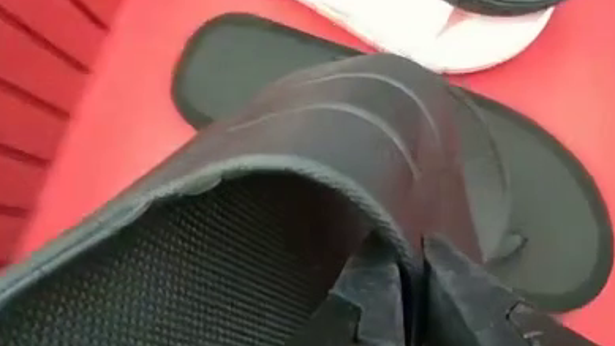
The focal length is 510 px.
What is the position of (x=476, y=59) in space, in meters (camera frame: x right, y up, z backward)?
(0.104, 0.070, -0.303)

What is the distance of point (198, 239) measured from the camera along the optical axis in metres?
0.12

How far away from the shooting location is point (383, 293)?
7.5 cm

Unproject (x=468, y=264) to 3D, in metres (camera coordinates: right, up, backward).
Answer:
(0.028, -0.016, -0.085)

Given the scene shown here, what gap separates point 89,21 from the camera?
13.06 inches

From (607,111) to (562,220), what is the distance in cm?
8.3

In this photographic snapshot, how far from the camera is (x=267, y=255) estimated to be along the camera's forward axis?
5.28 inches

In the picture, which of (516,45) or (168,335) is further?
(516,45)

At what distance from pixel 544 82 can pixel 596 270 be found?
0.12 m

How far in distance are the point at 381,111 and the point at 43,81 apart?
0.827 ft

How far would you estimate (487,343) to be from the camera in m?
0.06

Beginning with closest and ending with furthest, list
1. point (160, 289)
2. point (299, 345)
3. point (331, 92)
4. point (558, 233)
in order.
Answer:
point (299, 345), point (160, 289), point (331, 92), point (558, 233)

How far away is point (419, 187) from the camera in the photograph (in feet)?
0.38

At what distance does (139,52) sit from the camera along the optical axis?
1.138ft

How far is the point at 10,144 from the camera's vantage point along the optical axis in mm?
304

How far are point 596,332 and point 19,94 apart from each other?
0.36 m

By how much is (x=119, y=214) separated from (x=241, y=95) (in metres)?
0.21

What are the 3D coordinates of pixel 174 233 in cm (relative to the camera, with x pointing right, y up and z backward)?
(-2.9, -1.3, -11.7)

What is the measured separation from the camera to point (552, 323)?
6.4 centimetres

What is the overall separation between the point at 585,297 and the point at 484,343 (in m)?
0.27

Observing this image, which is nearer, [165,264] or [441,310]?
[441,310]

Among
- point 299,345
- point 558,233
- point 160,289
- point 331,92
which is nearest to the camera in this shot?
point 299,345

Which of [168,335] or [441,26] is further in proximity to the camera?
[441,26]
